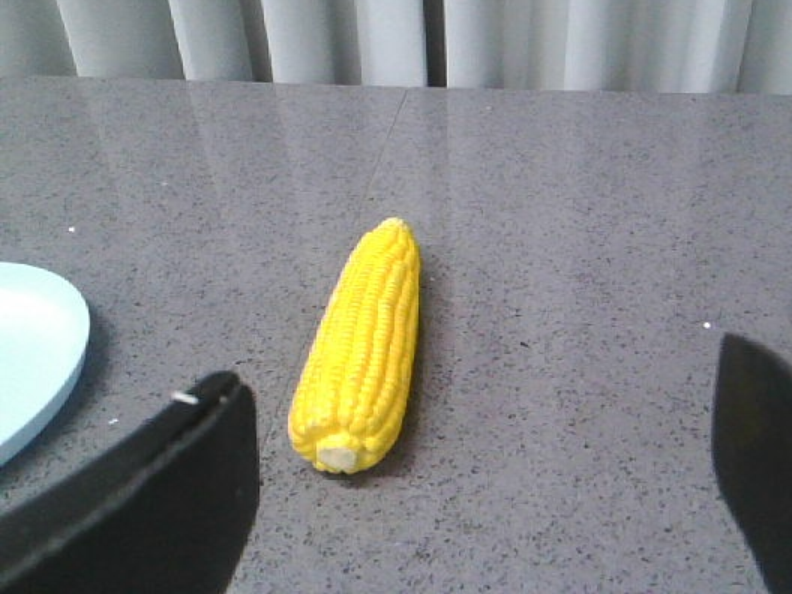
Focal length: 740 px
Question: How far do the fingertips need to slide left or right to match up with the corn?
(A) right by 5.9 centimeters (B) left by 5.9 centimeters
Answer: B

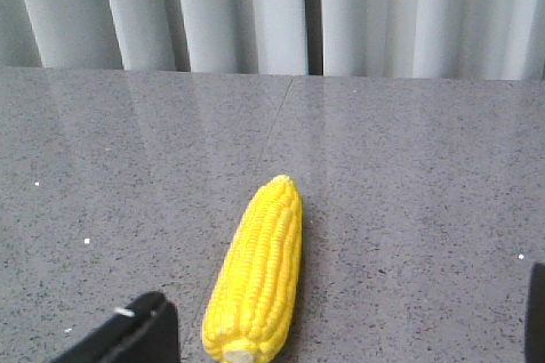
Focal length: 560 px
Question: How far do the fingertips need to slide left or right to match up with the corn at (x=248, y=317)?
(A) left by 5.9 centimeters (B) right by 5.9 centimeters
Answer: A

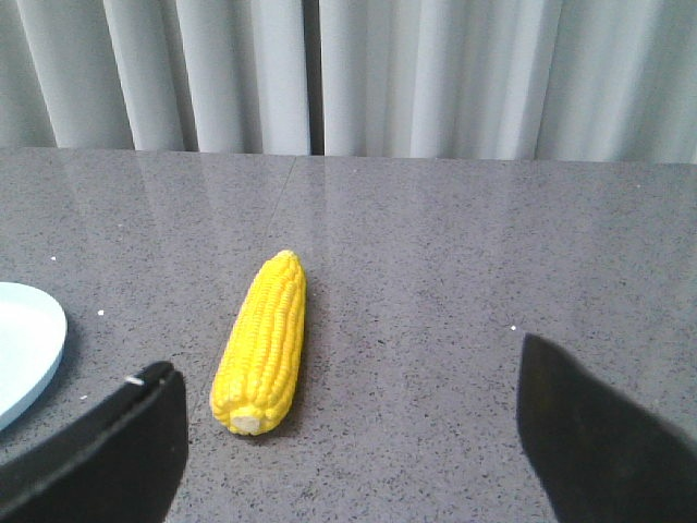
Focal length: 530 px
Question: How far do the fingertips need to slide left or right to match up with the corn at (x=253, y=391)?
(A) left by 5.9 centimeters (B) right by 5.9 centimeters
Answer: A

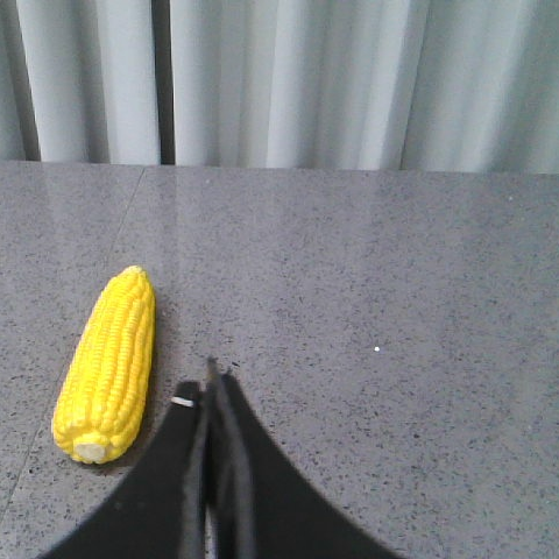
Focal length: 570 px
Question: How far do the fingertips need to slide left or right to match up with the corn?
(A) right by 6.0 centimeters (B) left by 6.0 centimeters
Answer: B

